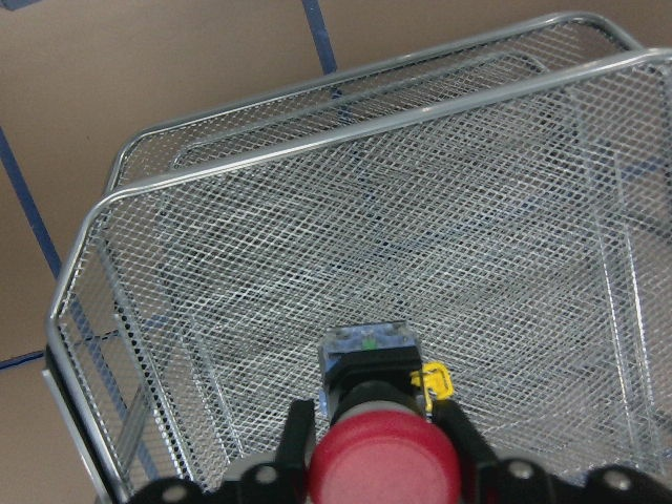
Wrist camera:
[request] Which lies at a shorter distance from the camera: the surface at x=378, y=397 or the surface at x=399, y=473?
[reply] surface at x=399, y=473
[request] Which lies at a shorter distance from the camera: the surface at x=397, y=182 or the surface at x=0, y=264?
[reply] surface at x=397, y=182
[request] Which lies at a shorter distance from the camera: the surface at x=310, y=77 or the surface at x=603, y=117?
[reply] surface at x=603, y=117
[request] quick q: the surface at x=29, y=168 under 6 in from the cam?
[reply] no
[request] Could you work out the distance between the surface at x=29, y=168 and the surface at x=603, y=117 in inches? A rough figure will do. Leave out the unit.
[reply] 14
[request] Give the 3D distance separating the surface at x=0, y=264 and the surface at x=310, y=77. (in inches) A rough figure will do. Leave out the unit.
[reply] 11
